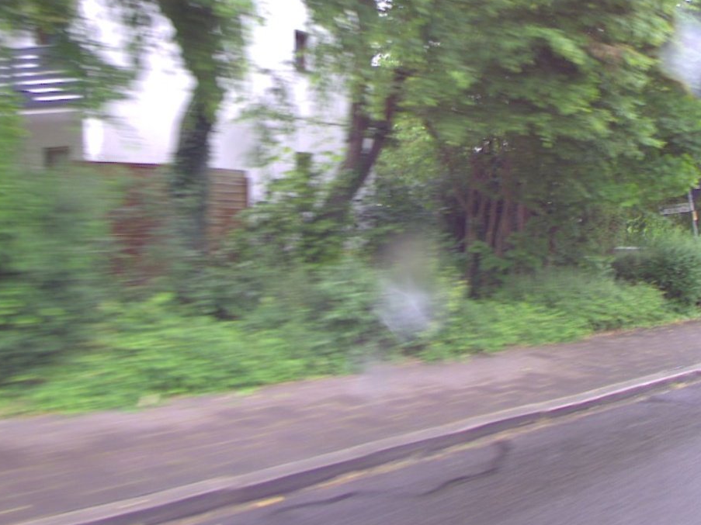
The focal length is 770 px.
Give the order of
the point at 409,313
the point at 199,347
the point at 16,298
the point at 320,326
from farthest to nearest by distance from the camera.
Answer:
1. the point at 409,313
2. the point at 320,326
3. the point at 199,347
4. the point at 16,298

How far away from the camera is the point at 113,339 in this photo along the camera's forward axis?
22.0 feet

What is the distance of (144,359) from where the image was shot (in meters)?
6.68

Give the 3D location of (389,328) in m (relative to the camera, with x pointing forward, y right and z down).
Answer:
(8.95, 0.44, 0.73)

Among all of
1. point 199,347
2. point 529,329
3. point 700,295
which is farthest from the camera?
point 700,295

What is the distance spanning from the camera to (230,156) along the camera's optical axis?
15.9m

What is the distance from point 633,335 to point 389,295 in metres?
5.66

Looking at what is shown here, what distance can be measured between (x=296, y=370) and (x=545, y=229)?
9.31 metres

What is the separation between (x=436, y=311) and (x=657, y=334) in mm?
5219

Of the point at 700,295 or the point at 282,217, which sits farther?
the point at 700,295

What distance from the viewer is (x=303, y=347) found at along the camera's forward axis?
8.08 m

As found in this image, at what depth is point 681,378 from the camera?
9615 mm

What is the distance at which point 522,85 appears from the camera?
29.6 feet

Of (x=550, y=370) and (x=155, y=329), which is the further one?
(x=550, y=370)

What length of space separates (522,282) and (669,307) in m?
3.77

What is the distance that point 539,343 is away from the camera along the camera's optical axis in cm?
1112

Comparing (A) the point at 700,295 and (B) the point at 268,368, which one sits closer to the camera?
(B) the point at 268,368

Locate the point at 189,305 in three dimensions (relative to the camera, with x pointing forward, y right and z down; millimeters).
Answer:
(9128, -1944, 498)

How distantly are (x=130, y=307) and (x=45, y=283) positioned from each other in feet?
4.25

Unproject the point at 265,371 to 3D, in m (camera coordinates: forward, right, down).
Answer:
(7.59, -0.85, 1.03)

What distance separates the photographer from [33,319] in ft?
19.8

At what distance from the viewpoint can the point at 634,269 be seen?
55.1 ft

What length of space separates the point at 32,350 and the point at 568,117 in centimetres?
631
